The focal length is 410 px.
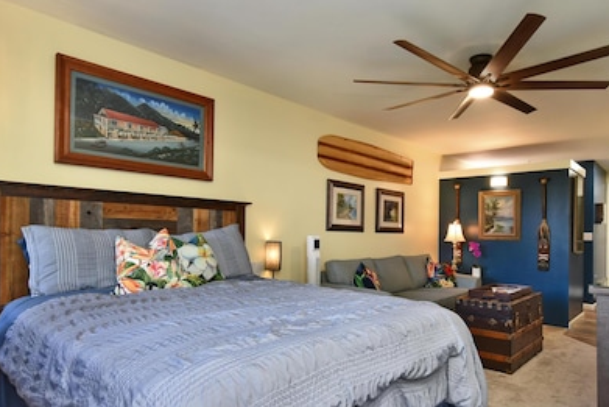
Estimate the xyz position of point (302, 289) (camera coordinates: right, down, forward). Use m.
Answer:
(0.01, 0.57, 2.66)

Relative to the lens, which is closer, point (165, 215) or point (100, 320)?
point (100, 320)

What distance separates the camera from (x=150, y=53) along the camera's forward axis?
3.55 metres

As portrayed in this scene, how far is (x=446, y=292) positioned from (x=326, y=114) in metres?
2.53

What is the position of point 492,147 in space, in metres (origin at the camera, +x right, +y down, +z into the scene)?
(2.88, -0.83, 6.01)

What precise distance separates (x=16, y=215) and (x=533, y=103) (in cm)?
443

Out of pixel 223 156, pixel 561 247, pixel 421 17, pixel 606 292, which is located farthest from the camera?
pixel 561 247

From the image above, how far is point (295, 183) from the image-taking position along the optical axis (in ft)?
14.8

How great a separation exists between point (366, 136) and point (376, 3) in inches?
114

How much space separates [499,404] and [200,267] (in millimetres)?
2332

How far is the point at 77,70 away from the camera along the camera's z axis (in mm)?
3179

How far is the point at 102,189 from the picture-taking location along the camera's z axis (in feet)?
10.6

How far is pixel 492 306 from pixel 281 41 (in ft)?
9.44

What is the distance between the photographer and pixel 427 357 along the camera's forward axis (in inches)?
68.6

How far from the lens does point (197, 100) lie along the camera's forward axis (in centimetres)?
375

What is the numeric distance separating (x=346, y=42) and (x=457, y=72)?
888mm

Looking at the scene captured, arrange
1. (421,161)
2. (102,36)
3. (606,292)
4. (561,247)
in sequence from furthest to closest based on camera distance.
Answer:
(421,161) → (561,247) → (102,36) → (606,292)

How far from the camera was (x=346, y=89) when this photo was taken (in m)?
4.05

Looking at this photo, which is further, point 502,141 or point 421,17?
point 502,141

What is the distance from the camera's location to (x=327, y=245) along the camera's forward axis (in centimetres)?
483

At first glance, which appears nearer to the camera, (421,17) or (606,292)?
(606,292)

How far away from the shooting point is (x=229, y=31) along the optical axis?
10.2 feet

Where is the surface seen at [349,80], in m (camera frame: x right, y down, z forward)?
(0.44, -1.09, 3.81)
